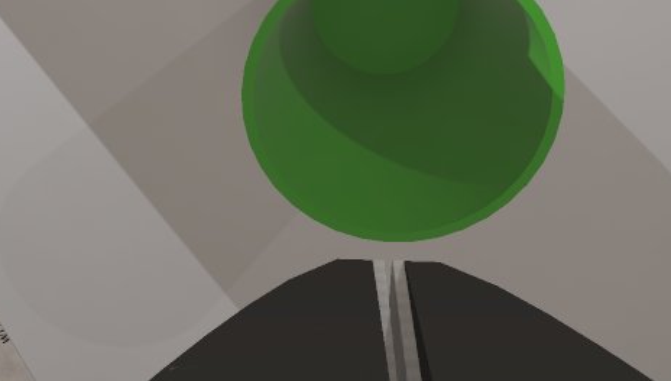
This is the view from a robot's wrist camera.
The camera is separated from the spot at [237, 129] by 13.2 inches.
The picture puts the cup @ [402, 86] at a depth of 12.3 inches.
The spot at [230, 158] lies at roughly 13.5 inches from the camera.
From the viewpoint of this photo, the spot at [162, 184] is 13.7 inches away.
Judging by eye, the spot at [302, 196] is 9.5 inches from the camera.
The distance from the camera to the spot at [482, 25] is 11.1 inches.
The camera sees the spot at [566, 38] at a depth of 12.6 inches.
